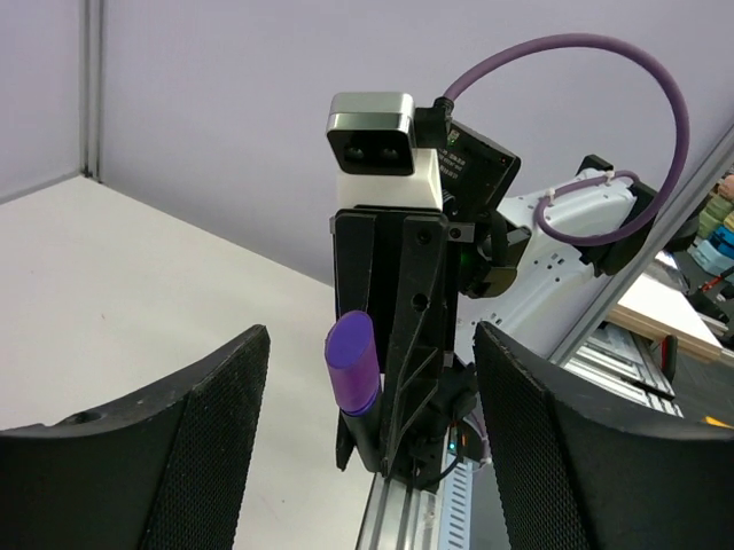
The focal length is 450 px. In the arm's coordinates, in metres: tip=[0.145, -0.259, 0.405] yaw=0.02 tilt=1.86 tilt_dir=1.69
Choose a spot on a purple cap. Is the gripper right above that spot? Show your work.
Purple cap: at (352, 361)
Where the gripper would land: (352, 370)
Error right in the picture ≈ -0.001 m
Error up in the picture ≈ 0.003 m
Picture right, in the arm's axes = (cos(yaw), sin(yaw)) = (cos(0.02), sin(0.02)) = (1.000, 0.020)
Picture up, in the arm's axes = (-sin(yaw), cos(yaw)) = (-0.020, 1.000)
Move = error right × picture right + error up × picture up = -0.001 × (1.000, 0.020) + 0.003 × (-0.020, 1.000) = (-0.001, 0.003) m
Target = tip + move = (0.145, -0.259) + (-0.001, 0.003) = (0.144, -0.256) m
Length of the move = √((-0.001)² + 0.003²) = 0.003 m
Lined up (within 0.02 m)? 0.003 < 0.02, so yes
